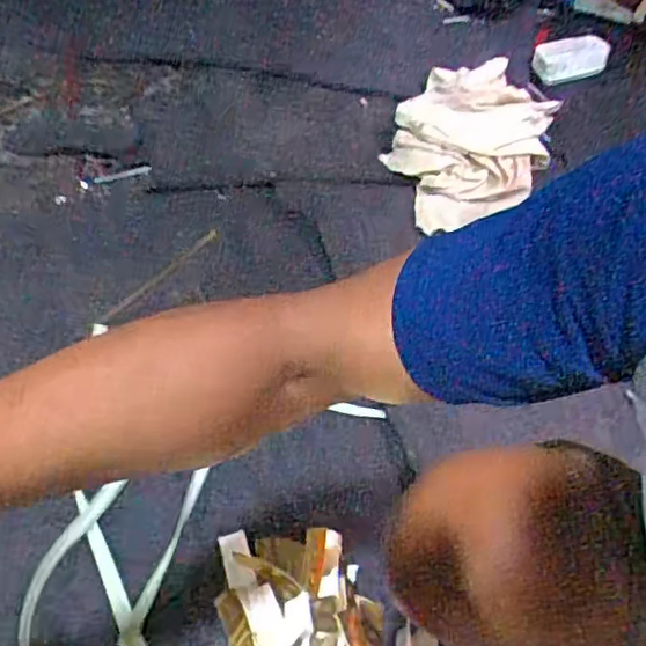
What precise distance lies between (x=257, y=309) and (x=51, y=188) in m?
0.898

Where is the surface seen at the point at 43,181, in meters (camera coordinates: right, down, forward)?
(-0.463, -0.235, 1.125)

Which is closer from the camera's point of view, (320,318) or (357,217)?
(320,318)

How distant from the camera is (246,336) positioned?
1.131 ft

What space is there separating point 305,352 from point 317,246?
0.727 metres

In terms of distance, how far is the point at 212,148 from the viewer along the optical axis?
40.32 inches

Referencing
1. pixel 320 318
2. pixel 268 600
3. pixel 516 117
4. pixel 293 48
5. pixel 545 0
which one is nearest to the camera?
pixel 320 318

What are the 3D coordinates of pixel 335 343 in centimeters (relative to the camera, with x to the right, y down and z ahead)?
(0.6, 1.0, 35.0)

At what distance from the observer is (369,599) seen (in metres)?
0.728

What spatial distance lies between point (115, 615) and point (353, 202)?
641mm

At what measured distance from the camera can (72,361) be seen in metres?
0.308

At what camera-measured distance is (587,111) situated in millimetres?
1101

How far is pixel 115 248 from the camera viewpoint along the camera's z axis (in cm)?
97.6

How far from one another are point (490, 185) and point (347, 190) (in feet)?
0.719

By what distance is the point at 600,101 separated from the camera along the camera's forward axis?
1106mm

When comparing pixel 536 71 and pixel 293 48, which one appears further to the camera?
pixel 536 71

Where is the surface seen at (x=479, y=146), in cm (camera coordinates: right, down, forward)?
(23.9, -26.9, 103.7)

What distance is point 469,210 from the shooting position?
103.3 centimetres

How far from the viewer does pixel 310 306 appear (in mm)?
364

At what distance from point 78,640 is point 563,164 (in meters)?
0.948

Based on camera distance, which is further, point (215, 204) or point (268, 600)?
point (215, 204)

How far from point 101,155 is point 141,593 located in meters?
0.702

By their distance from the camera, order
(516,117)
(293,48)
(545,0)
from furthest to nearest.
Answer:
1. (545,0)
2. (516,117)
3. (293,48)
